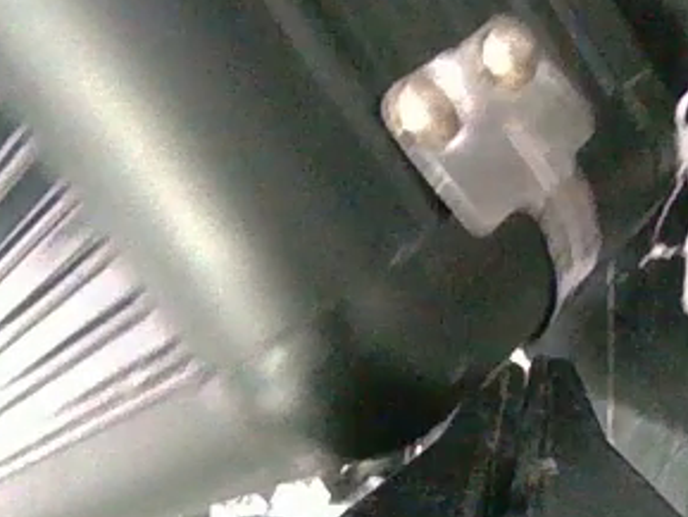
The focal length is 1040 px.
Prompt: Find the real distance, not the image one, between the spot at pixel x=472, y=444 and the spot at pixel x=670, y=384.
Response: 4.5 cm.

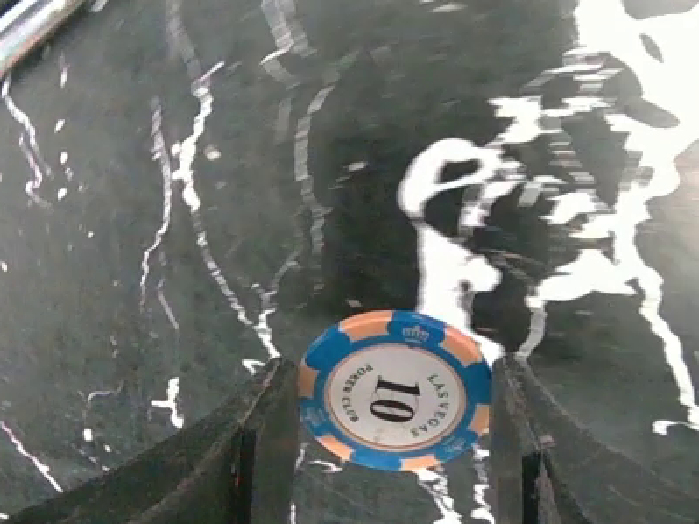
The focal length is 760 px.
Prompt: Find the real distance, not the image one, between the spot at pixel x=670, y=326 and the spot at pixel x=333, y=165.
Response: 8.3 cm.

